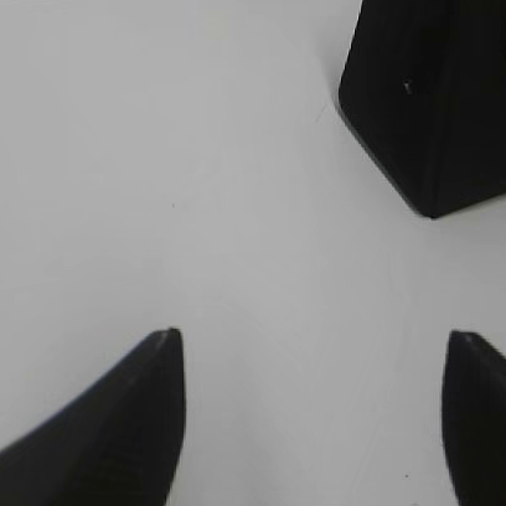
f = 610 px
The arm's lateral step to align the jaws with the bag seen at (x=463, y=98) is 10 cm right.
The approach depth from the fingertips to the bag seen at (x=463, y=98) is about 31 cm.
